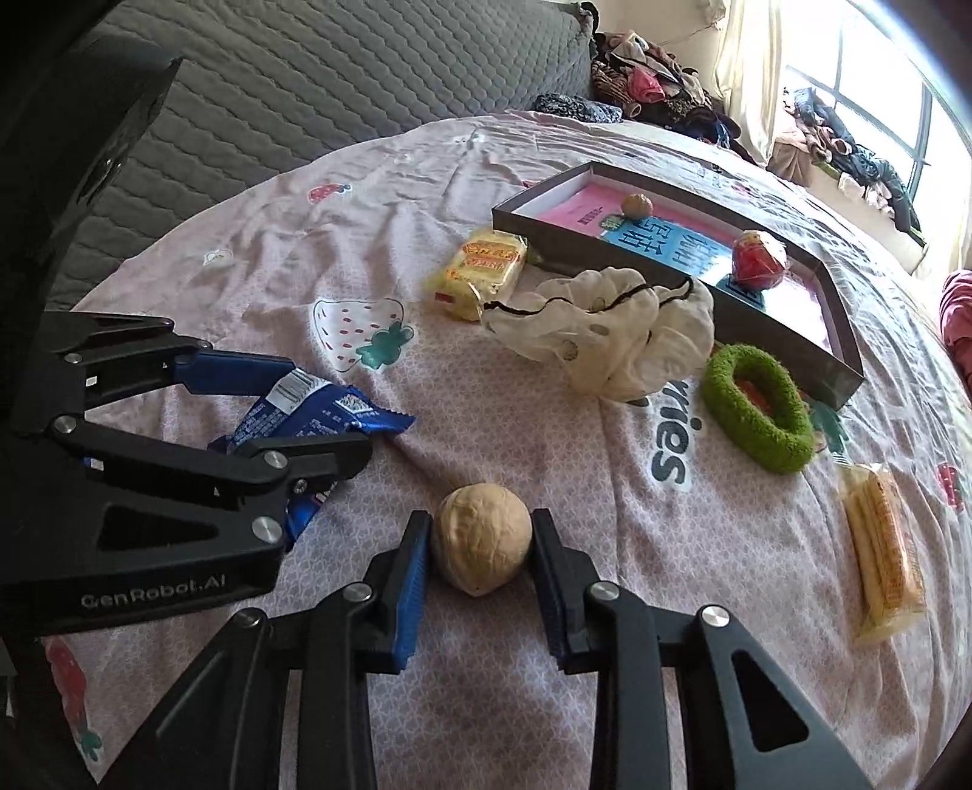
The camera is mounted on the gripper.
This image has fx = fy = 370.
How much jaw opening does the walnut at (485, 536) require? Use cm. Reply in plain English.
Looks like 2.9 cm.
